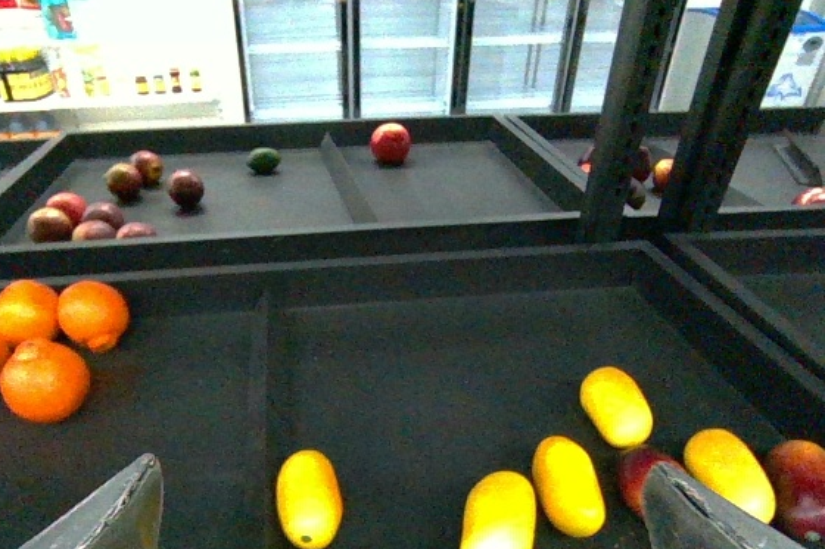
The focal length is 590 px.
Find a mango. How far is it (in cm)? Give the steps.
Pixel: (310, 496)
Endpoints: (276, 500), (342, 500)
Span in pixels = 342 - 276 = 66 px
Actual span ~ 6.4 cm
Depth = focal length * actual span / span in pixels = 590 * 6.4 / 66 = 57.2 cm
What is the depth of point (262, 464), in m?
0.617
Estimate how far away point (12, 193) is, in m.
1.253
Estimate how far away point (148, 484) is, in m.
0.091
